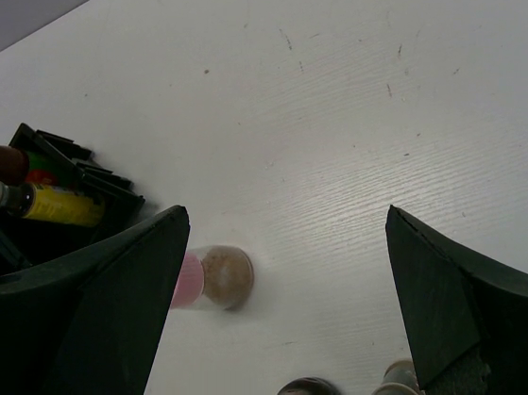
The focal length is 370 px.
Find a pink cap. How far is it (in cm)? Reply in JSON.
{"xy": [190, 284], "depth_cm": 29.6}
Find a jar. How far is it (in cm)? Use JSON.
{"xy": [217, 272], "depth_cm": 33.2}
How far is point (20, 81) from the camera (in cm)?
59.8
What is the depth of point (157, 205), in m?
0.443
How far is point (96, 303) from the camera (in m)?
0.084
